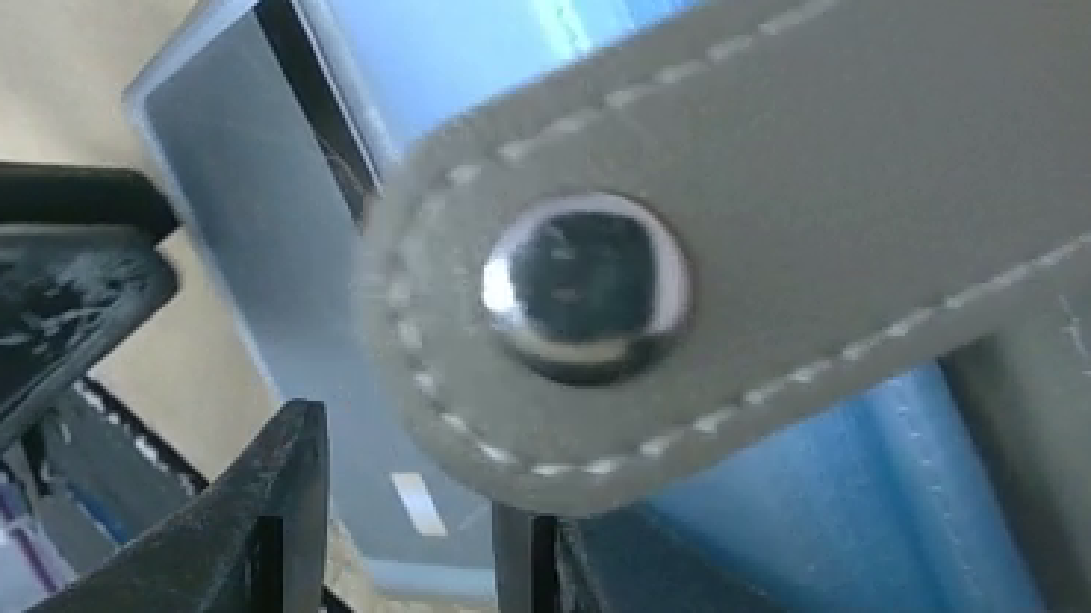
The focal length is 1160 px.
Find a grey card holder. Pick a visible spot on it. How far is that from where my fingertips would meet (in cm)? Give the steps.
Where the fingertips would meet: pixel (408, 422), depth ≈ 15.0 cm
Grey card holder: pixel (918, 134), depth ≈ 6.2 cm
Ahead = object depth − fingertip depth = 6.2 − 15.0 = -8.8 cm
Right of the fingertips ≈ 2.8 cm
Down from the fingertips ≈ -2.5 cm
Distance = √(ahead² + right² + down²) = √((-8.8)² + 2.8² + (-2.5)²) = 9.6 cm
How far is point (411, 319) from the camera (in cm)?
6.2
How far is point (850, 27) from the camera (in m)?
0.063
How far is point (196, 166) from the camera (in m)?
0.186
